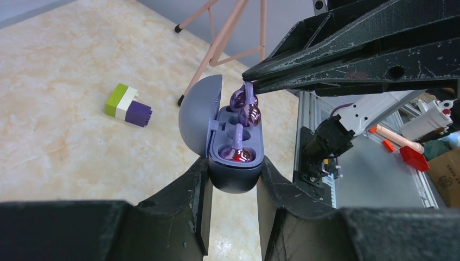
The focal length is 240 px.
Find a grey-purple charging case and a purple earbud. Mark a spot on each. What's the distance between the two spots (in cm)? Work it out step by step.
Grey-purple charging case: pixel (206, 123), depth ~ 11.4 cm
Purple earbud: pixel (249, 115), depth ~ 12.5 cm
Gap in the image plane ~ 2.2 cm
Depth gap = 12.5 - 11.4 = 1.1 cm
Straight-line distance = sqrt(gap in the image plane**2 + depth gap**2) = sqrt(2.2**2 + 1.1**2) = 2.5 cm
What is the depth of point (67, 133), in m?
0.40
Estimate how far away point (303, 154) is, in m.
0.64
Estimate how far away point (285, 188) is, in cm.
8.9
